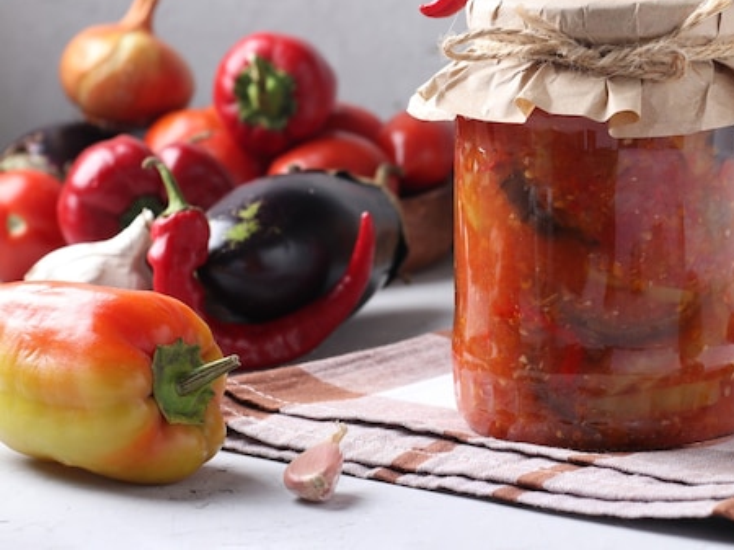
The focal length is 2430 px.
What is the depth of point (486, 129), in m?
0.752
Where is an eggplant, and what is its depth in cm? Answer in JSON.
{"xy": [294, 242], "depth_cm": 90.4}
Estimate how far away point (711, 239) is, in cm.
75.1
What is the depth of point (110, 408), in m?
0.729
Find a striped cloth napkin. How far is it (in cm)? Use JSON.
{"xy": [576, 480], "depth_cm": 72.5}
